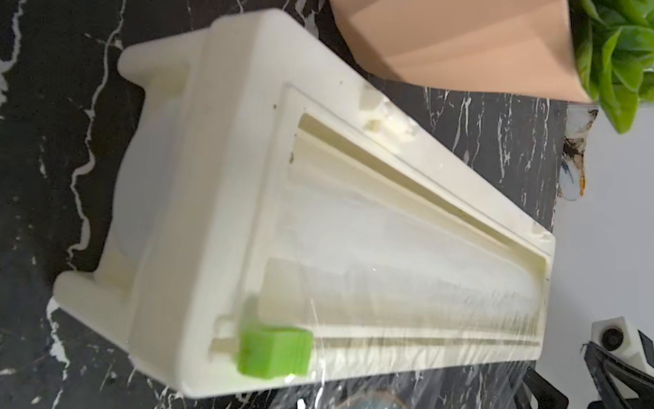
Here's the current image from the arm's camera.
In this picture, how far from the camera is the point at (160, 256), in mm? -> 117 millimetres.
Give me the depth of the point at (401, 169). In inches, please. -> 7.1 inches.
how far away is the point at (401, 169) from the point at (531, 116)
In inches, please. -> 17.0 inches.
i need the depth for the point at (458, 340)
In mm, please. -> 252 millimetres.
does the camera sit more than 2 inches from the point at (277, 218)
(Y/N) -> Y.
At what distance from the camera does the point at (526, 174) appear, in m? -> 0.551 metres.
